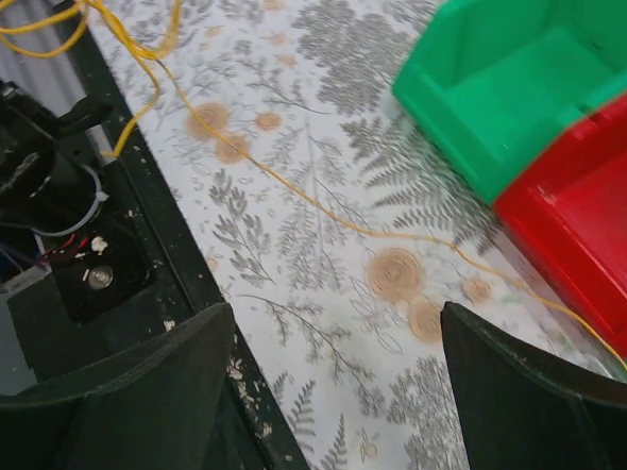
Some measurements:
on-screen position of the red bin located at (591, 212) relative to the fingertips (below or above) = above
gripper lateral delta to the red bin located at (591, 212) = 177 mm right
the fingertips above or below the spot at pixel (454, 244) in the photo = below
